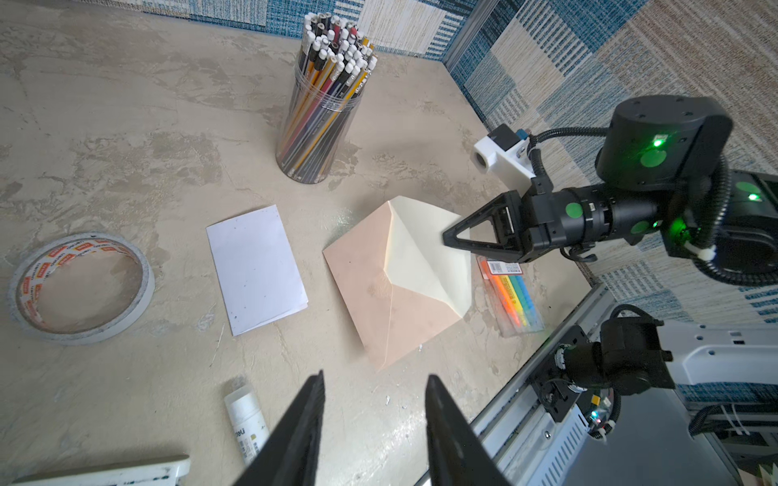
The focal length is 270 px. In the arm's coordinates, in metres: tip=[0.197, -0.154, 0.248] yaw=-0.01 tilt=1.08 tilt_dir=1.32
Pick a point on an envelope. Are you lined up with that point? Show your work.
Envelope: pixel (403, 282)
Going straight down, the gripper lands at: (275, 409)
Error right in the picture ≈ 0.108 m
Error up in the picture ≈ 0.115 m
Picture right, in the arm's axes = (cos(yaw), sin(yaw)) = (cos(-0.01), sin(-0.01)) = (1.000, -0.010)
Picture up, in the arm's axes = (-sin(yaw), cos(yaw)) = (0.010, 1.000)
Move = error right * picture right + error up * picture up = 0.108 * (1.000, -0.010) + 0.115 * (0.010, 1.000) = (0.109, 0.114) m
Goal = tip + move = (0.197, -0.154) + (0.109, 0.114) = (0.306, -0.040) m
Length of the move = sqrt(0.109^2 + 0.114^2) = 0.158 m
Lined up (within 0.02 m)? 0.158 >= 0.02, so no
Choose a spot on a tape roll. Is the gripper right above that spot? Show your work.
Tape roll: pixel (71, 247)
Going straight down, the gripper lands at: (275, 409)
Error right in the picture ≈ -0.205 m
Error up in the picture ≈ 0.119 m
Picture right, in the arm's axes = (cos(yaw), sin(yaw)) = (cos(-0.01), sin(-0.01)) = (1.000, -0.010)
Picture up, in the arm's axes = (-sin(yaw), cos(yaw)) = (0.010, 1.000)
Move = error right * picture right + error up * picture up = -0.205 * (1.000, -0.010) + 0.119 * (0.010, 1.000) = (-0.204, 0.121) m
Goal = tip + move = (0.197, -0.154) + (-0.204, 0.121) = (-0.007, -0.033) m
Length of the move = sqrt((-0.204)^2 + 0.121^2) = 0.237 m
Lined up (within 0.02 m)? 0.237 >= 0.02, so no
